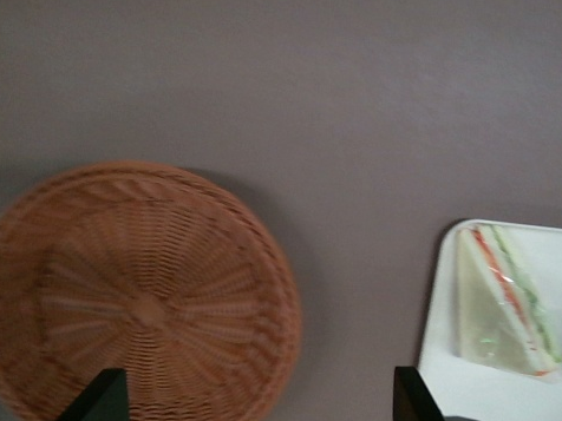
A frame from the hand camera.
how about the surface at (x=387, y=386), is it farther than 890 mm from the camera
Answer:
Nope.
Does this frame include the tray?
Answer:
Yep.
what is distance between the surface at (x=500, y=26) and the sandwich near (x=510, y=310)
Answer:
289 mm or so.
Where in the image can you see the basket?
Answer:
(x=132, y=310)
